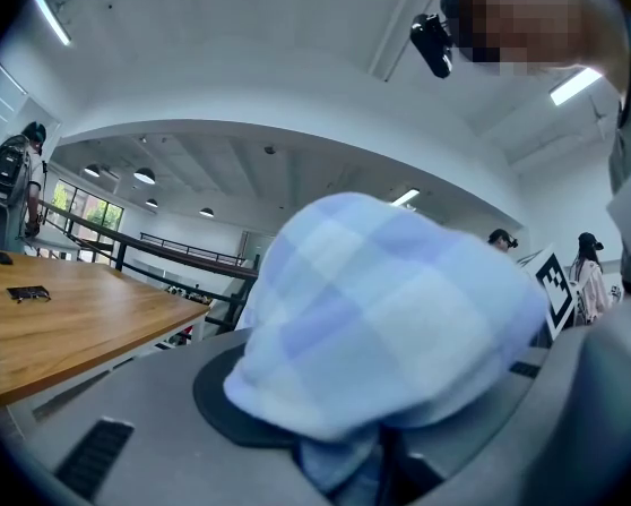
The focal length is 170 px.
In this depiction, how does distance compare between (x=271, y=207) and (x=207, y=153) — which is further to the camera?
(x=271, y=207)

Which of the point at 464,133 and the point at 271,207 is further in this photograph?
the point at 271,207

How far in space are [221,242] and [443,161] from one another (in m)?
7.073

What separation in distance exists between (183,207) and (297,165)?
5066mm

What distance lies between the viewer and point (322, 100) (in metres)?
1.259

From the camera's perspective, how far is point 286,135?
124.2 cm

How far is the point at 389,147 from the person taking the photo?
4.149ft

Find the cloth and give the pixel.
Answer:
(387, 328)

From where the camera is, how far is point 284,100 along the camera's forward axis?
1.222 metres

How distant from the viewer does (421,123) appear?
136.5 cm

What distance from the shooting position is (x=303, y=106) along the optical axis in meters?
1.230

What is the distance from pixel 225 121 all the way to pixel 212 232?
6013 millimetres

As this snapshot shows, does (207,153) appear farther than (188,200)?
No

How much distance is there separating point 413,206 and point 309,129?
350.1 centimetres

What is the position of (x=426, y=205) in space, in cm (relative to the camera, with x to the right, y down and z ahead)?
(271.2, -114.3, 357.0)

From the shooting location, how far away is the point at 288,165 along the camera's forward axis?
4127 mm

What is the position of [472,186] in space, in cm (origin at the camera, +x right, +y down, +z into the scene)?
(172.2, -72.1, 136.3)

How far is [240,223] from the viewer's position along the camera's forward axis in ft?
21.289
